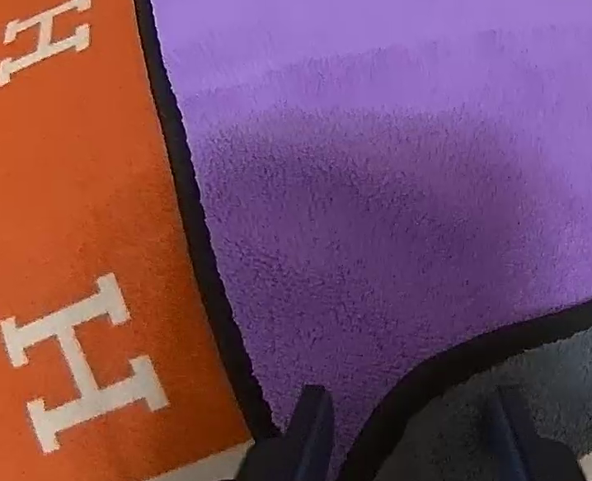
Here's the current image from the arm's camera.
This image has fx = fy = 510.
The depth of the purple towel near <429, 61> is 18 centimeters.
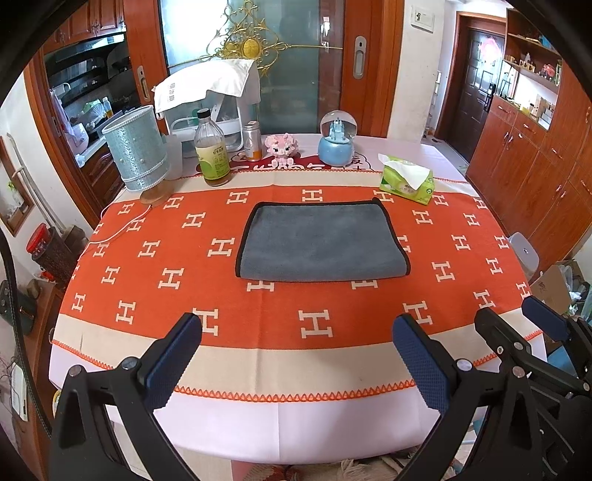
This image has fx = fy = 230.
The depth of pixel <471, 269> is 38 centimeters.
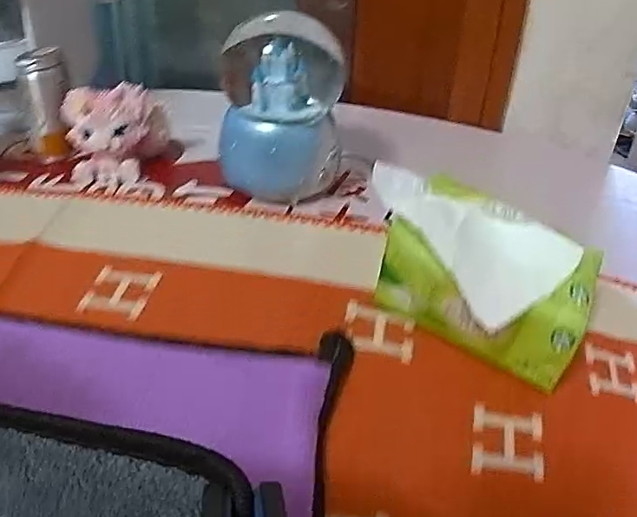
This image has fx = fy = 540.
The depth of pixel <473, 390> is 31 centimeters.
